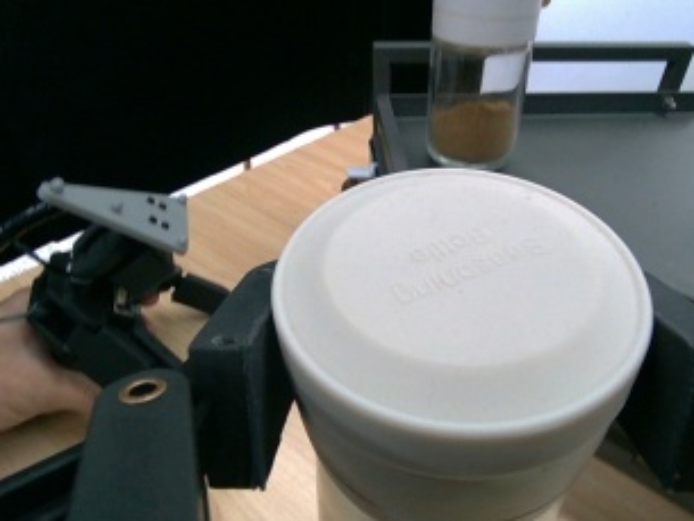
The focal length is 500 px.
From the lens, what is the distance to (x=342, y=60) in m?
1.50

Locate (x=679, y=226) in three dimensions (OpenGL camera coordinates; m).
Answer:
(0.181, 0.019, -0.252)

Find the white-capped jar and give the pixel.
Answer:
(463,333)

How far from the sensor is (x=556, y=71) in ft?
5.82

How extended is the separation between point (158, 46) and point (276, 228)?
0.90 meters

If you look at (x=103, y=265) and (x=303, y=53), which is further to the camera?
(x=303, y=53)

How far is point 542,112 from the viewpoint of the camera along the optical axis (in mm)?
374

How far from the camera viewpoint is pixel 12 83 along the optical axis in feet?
3.37

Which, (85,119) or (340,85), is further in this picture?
(340,85)

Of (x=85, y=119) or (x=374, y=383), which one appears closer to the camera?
(x=374, y=383)

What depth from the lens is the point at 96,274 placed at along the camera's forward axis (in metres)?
0.26

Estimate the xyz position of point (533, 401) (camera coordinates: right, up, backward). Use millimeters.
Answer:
(21, -16, -53)

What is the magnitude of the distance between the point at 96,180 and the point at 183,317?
3.204ft

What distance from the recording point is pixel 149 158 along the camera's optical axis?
1270mm

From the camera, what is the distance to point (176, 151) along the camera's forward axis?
4.291ft

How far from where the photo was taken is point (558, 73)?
177.2cm

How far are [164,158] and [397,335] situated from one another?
134.7 cm
